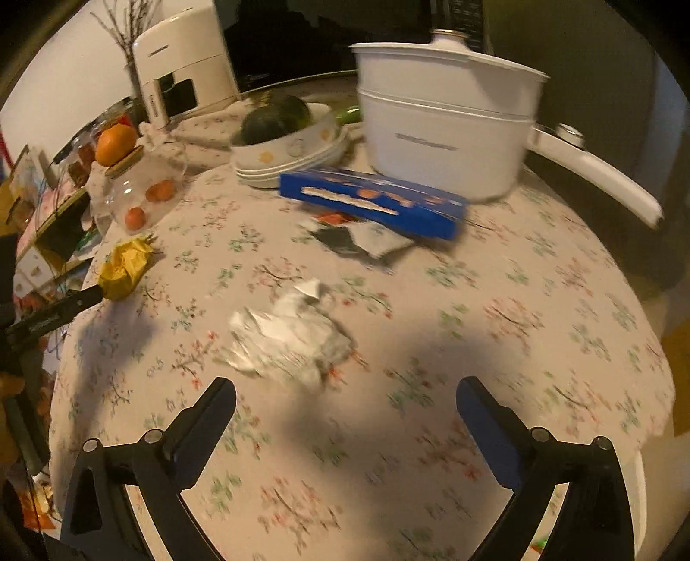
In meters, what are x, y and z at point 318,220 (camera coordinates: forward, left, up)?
(0.235, 0.025, 0.077)

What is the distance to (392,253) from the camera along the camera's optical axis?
9.42 inches

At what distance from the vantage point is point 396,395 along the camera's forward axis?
0.558 ft

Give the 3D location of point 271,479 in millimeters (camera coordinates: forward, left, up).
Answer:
(145, 50, -117)

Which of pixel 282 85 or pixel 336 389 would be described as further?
pixel 282 85

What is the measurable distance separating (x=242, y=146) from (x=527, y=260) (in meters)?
0.349

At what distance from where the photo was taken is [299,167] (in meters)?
0.288

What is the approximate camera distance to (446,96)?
170mm

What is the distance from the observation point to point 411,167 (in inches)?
10.06

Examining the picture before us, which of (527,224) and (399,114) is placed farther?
(527,224)

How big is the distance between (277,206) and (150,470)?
0.304m

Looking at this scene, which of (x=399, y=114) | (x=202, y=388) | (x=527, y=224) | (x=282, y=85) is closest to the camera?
(x=202, y=388)

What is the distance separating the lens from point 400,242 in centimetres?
21.8

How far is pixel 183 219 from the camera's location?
12.89 inches

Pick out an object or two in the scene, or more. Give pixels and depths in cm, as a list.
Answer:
- crumpled white paper (293, 332): 15.6 cm
- torn dark wrapper (362, 238): 20.3 cm
- blue box (374, 202): 21.1 cm
- white pot (448, 128): 19.7 cm

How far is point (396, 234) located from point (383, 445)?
170mm

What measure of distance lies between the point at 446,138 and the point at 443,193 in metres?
0.059

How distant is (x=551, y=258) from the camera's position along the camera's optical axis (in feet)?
0.718
